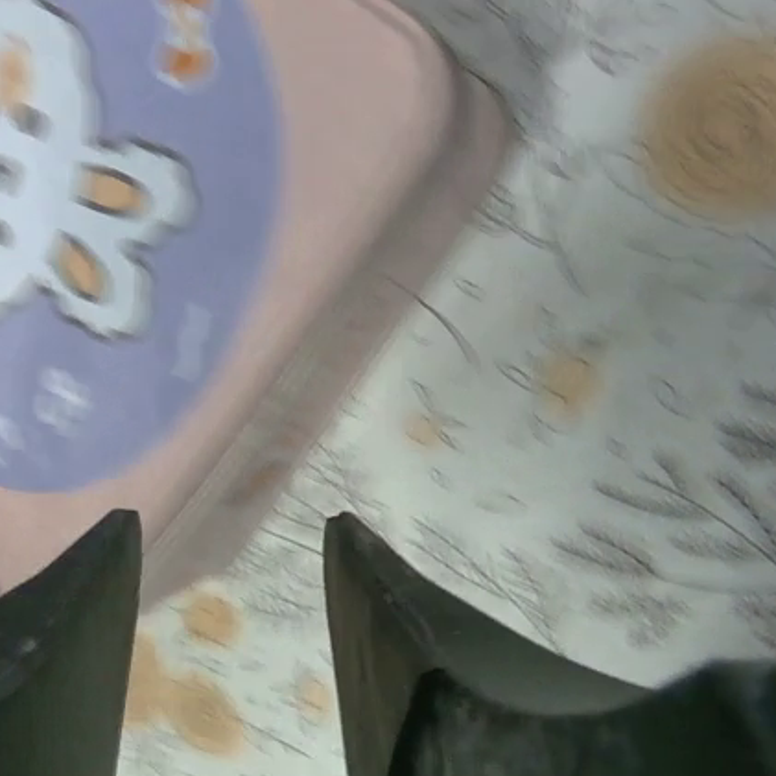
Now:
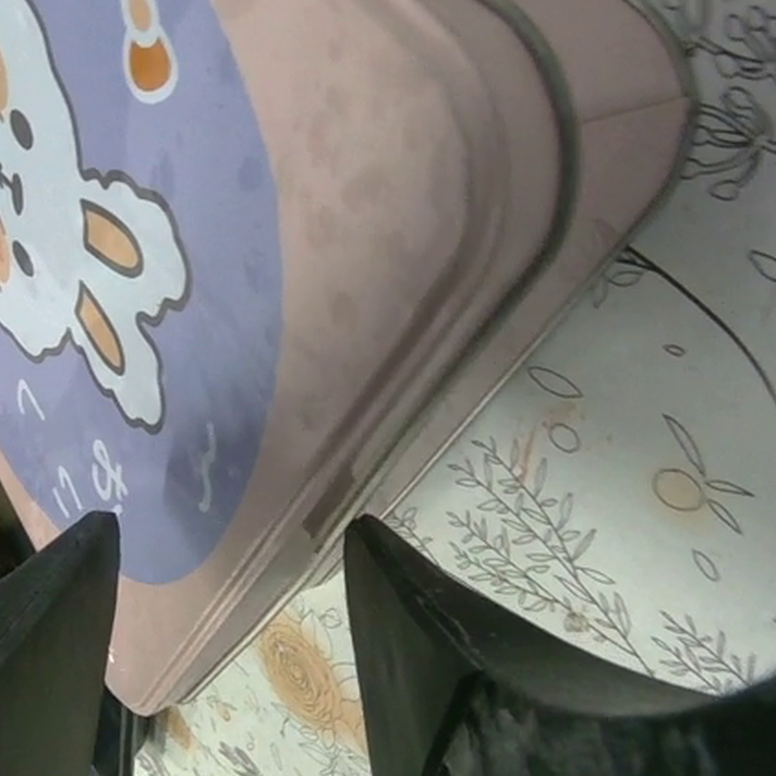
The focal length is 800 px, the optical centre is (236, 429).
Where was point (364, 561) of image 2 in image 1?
on the gripper
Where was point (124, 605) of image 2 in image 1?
[23, 541]
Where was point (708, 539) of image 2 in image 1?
[443, 461]
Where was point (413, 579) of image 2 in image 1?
on the gripper
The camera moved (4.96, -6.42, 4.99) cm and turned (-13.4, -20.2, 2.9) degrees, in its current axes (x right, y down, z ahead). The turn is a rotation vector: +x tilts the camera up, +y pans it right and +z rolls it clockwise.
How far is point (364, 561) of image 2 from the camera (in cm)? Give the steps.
Match in image 1: it moves with the camera, so can't triangulate
Depth ~ 12.5 cm
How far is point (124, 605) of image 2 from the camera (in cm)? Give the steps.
Match in image 1: (23, 541)
Lens distortion: small
Corrected for the turn = (23, 541) rotated by (13.4, 20.2, -2.9) degrees = (313, 354)
Disparity in y = 354 - 605 = -251 px
Pixels from centre = 354 - 429 = -75 px
Depth = (focal length * move down - pixels from centre * move ahead) / disparity = (800 * (-6.42) - (-75) * 4.99) / (-251) = (-5136 - (-374.25)) / (-251) = -4761.75 / (-251) = 19.0 cm
